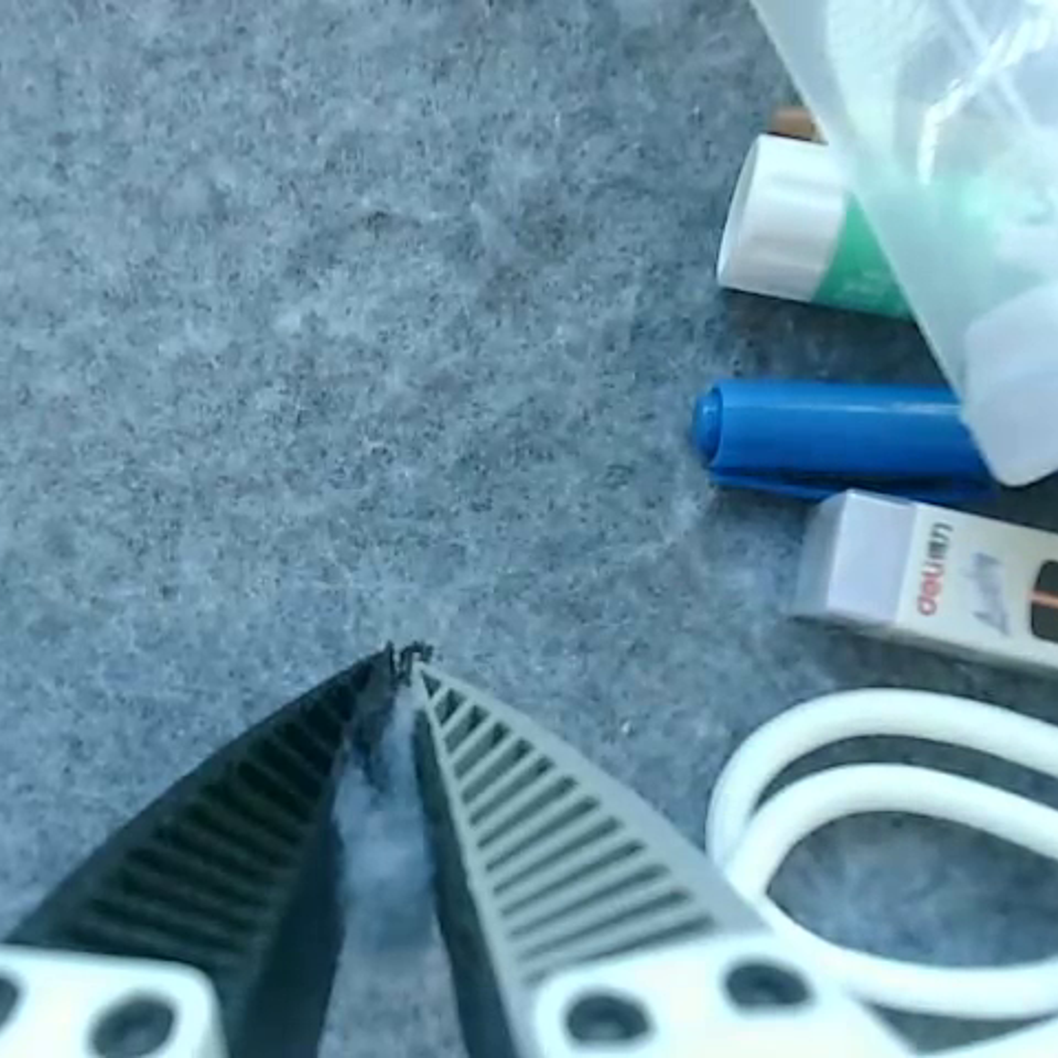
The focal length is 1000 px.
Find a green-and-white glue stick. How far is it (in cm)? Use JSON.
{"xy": [805, 230], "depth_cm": 13.1}
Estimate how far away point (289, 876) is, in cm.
8.9
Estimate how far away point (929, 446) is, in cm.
13.0
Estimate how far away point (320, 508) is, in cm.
13.8
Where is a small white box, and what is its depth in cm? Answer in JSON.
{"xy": [962, 583], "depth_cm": 12.3}
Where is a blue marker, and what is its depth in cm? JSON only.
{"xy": [840, 435], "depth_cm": 13.0}
